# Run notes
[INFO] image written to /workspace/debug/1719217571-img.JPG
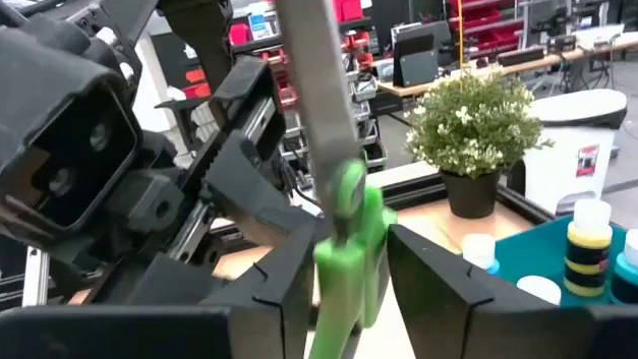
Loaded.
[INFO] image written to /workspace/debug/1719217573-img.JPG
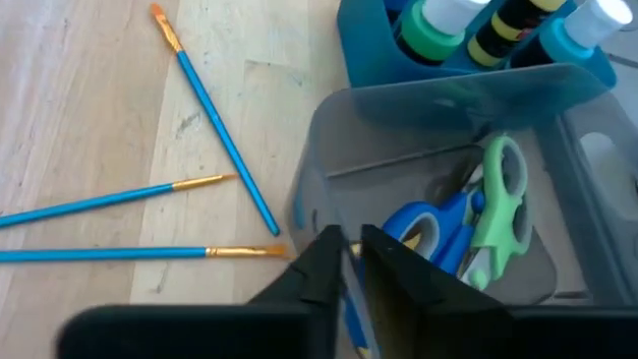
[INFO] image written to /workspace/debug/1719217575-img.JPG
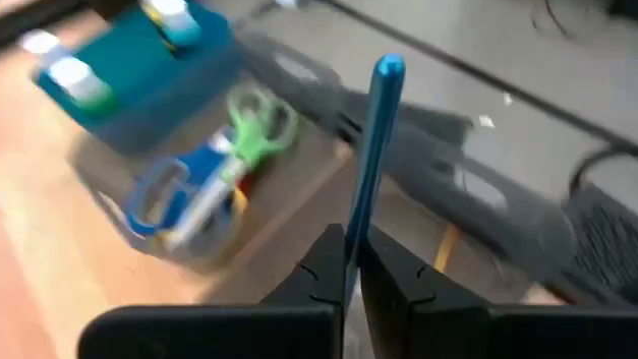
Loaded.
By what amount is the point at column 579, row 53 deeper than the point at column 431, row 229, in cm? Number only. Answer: 123.0
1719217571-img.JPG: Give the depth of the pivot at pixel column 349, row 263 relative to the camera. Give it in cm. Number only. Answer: 8.9
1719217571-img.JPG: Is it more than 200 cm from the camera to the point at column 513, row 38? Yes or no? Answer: Yes.
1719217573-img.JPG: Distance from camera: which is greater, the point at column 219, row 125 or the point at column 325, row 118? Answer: point at column 219, row 125
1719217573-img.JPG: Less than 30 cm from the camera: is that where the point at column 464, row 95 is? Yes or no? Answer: Yes.
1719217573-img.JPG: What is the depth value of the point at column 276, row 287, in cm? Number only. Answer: 6.5
